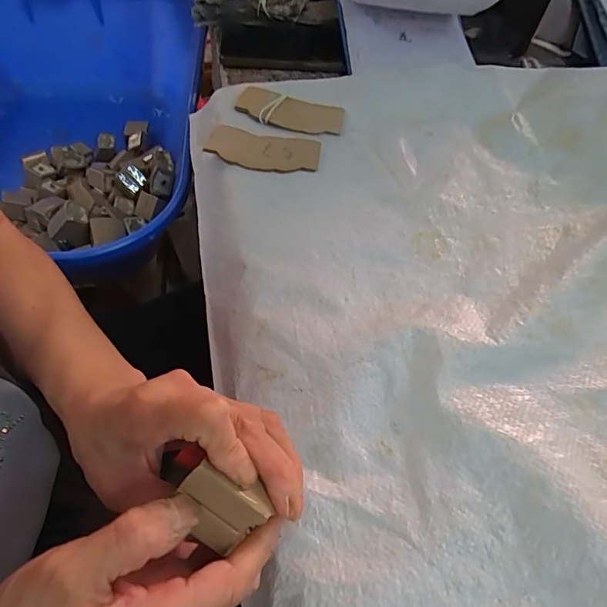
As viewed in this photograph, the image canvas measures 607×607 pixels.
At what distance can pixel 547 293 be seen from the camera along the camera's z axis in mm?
346

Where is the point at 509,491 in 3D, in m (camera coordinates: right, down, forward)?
(0.128, 0.117, 0.275)

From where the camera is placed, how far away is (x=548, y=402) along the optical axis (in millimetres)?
317

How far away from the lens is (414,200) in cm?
41.4

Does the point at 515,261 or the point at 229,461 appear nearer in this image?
the point at 229,461

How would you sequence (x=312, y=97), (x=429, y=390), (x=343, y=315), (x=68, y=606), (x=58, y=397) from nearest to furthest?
(x=68, y=606) < (x=58, y=397) < (x=429, y=390) < (x=343, y=315) < (x=312, y=97)

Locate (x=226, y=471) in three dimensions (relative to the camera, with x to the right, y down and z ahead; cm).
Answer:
(-3.4, 7.4, 19.4)

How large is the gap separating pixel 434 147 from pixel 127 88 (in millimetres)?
663

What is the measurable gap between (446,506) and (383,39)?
1.648ft

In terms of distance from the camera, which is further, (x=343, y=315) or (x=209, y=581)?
(x=343, y=315)

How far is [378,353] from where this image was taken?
1.034 ft

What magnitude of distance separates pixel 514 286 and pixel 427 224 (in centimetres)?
9.2

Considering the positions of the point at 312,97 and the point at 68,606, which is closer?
the point at 68,606

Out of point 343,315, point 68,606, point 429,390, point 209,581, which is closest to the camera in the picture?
point 68,606

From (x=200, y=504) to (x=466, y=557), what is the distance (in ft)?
0.545

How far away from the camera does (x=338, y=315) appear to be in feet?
1.127

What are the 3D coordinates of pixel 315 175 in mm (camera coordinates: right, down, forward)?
(12, -124, 427)

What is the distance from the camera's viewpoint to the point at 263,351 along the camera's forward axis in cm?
32.7

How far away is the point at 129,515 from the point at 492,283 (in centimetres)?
31.3

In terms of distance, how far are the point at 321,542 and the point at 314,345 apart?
127mm

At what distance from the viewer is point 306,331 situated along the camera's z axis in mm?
331

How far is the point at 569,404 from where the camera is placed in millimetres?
318

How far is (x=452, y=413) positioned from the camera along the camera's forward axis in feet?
0.972
